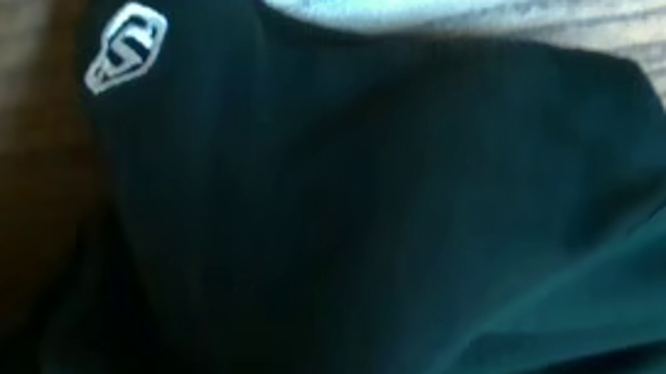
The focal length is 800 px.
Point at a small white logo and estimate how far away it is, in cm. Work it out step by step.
Location: (138, 25)
Edges: (112, 87), (144, 7)
Span in the image = sqrt((144 - 112)**2 + (87 - 7)**2) = 86 px
True span ~ 2.1 cm
Depth = focal length * true span / span in the image = 800 * 2.1 / 86 = 19.5 cm
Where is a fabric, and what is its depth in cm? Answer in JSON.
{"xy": [618, 367], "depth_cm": 23.7}
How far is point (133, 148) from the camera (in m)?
0.198
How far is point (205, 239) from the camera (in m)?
0.206
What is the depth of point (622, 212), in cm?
21.3
